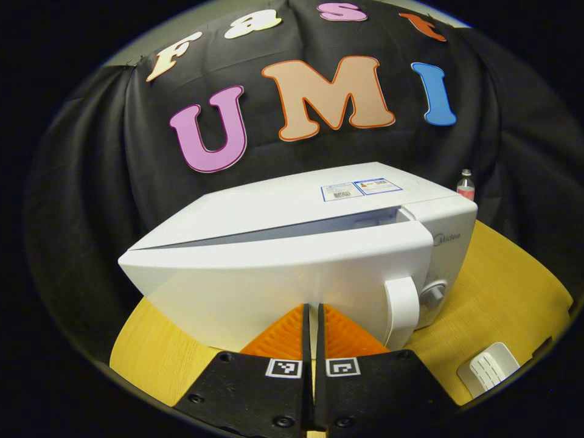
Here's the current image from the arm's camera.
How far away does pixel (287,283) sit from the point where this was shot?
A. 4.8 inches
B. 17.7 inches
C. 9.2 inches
A.
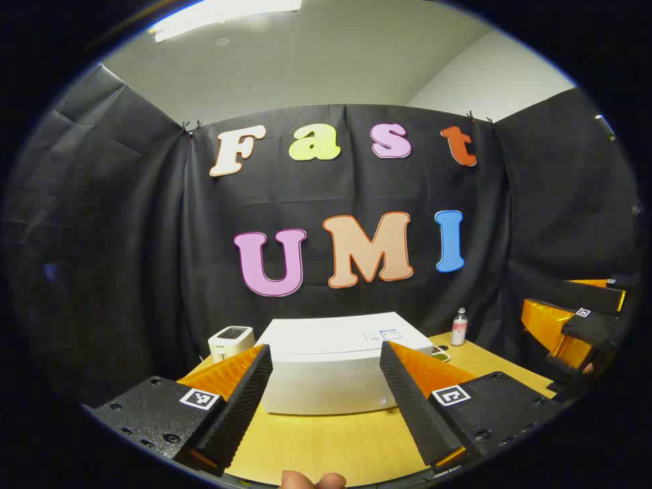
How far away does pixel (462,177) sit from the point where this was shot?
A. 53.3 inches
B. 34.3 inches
B.
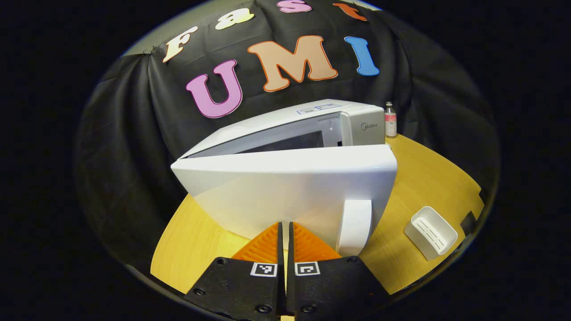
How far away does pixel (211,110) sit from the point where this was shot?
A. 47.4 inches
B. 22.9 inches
B.
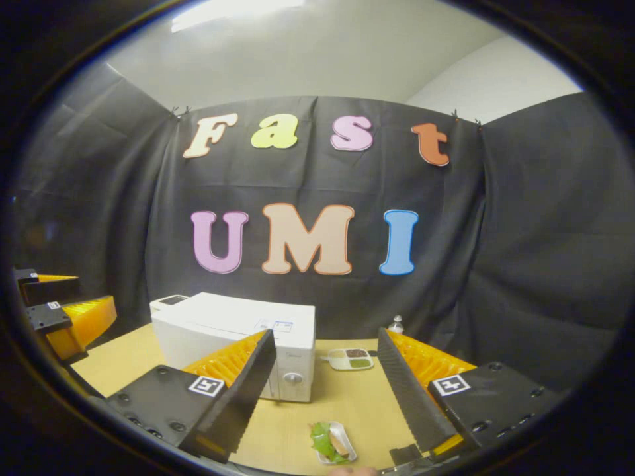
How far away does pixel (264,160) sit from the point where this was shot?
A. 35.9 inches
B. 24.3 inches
A.
